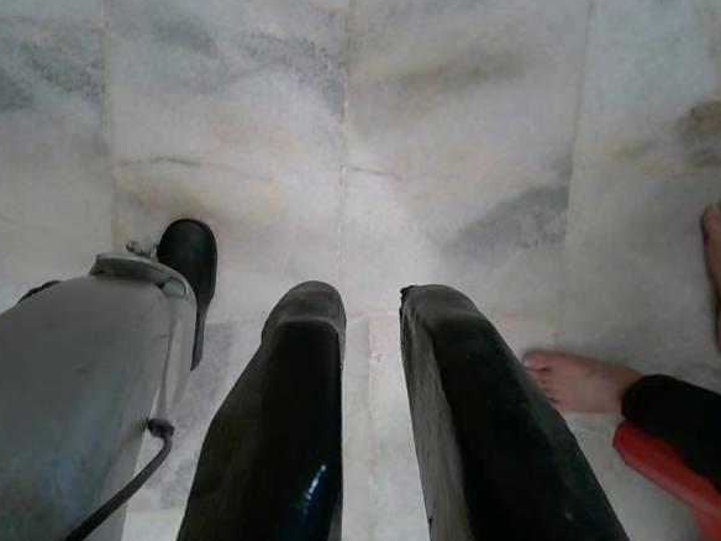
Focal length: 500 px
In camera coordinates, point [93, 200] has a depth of 595 millimetres.
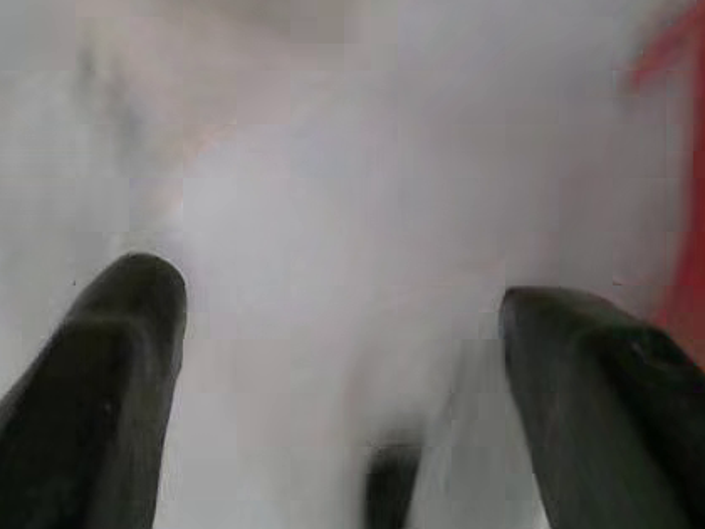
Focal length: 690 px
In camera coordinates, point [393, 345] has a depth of 590 millimetres.
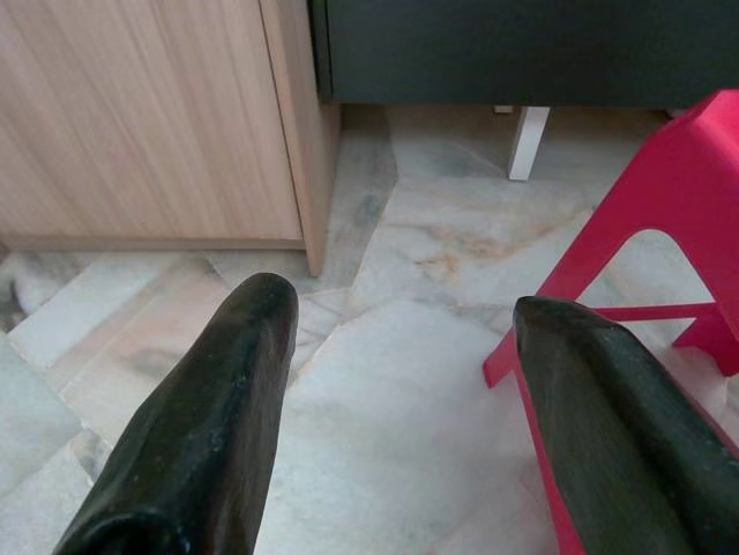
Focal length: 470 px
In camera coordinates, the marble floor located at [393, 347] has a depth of 716 millimetres.
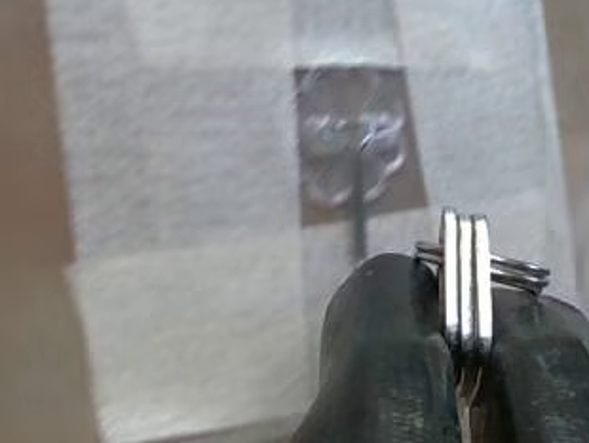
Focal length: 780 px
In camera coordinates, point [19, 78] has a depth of 108 millimetres.
